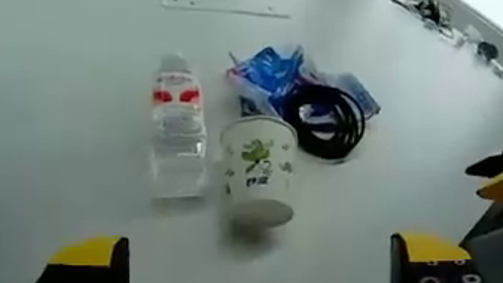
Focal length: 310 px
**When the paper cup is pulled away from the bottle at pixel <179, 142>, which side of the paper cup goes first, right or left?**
right

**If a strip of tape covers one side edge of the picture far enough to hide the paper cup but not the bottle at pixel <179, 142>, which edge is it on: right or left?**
right

